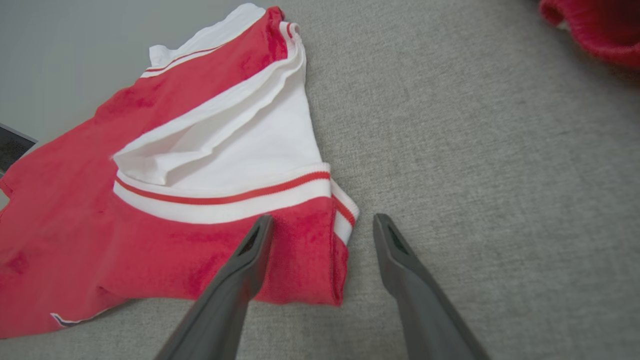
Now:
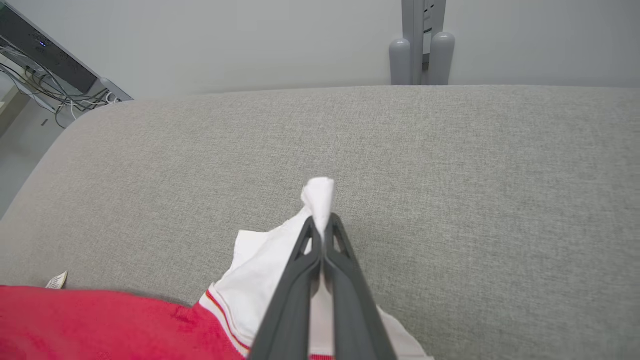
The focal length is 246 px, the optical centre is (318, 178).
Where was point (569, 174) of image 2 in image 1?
out of view
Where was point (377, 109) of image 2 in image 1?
out of view
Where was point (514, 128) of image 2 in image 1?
out of view
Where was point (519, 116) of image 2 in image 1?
out of view
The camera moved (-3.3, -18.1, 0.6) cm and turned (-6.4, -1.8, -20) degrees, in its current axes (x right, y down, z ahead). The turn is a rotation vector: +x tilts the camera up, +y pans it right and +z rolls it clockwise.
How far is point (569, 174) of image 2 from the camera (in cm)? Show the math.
Same point in image 1: out of view, so can't triangulate
Depth ≈ 18.1 cm
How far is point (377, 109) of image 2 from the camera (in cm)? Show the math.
Same point in image 1: out of view, so can't triangulate
Depth ≈ 25.7 cm
